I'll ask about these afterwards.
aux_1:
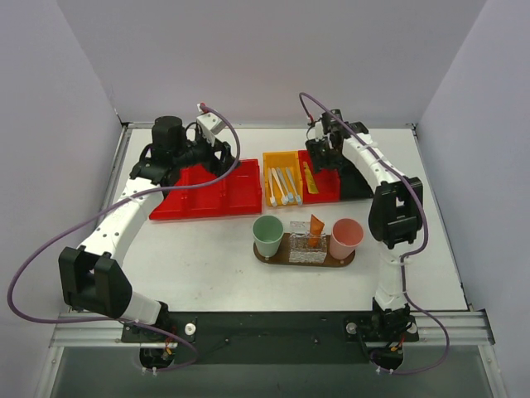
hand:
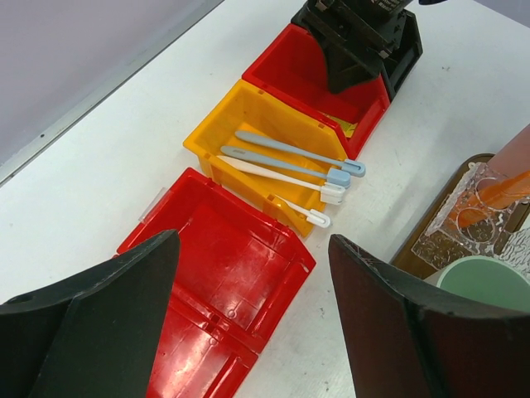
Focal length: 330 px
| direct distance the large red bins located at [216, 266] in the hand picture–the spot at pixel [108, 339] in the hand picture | 32.3 cm |
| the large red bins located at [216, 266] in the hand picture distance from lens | 40.5 cm |
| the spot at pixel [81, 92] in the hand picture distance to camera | 49.9 cm |
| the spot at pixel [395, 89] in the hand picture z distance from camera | 47.2 cm |
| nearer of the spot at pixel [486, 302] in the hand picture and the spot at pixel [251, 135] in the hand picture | the spot at pixel [486, 302] in the hand picture |
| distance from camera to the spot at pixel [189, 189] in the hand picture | 37.9 cm |
